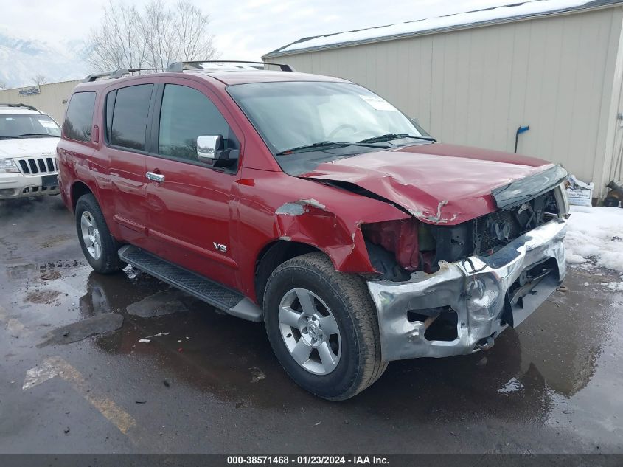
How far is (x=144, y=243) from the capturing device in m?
4.34

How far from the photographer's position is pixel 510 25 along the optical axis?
308 inches

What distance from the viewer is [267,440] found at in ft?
8.73

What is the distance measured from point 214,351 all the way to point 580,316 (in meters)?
2.96

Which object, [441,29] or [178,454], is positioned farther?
[441,29]

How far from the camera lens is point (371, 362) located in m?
2.65

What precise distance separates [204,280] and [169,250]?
0.45 m

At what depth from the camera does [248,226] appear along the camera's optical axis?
10.2 ft

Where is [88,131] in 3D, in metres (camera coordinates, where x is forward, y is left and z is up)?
(4.96, 2.26, 1.03)

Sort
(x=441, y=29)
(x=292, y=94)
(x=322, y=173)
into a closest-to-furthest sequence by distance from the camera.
(x=322, y=173)
(x=292, y=94)
(x=441, y=29)

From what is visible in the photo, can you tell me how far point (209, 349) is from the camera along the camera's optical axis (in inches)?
143

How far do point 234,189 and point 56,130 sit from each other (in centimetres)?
846

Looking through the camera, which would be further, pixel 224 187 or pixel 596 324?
pixel 596 324

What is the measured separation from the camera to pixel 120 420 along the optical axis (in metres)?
2.86

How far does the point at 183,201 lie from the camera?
3596 millimetres

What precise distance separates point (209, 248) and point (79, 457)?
59.4 inches

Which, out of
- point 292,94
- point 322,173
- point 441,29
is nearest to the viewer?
point 322,173

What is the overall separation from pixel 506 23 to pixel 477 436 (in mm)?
7169

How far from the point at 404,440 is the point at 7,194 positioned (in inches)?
316

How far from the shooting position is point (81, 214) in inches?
208

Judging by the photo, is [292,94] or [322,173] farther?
[292,94]

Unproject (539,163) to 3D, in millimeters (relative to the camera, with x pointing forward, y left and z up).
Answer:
(3350, -1558, 479)

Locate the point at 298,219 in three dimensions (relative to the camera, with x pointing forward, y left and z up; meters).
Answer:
(2.75, 0.07, 0.08)
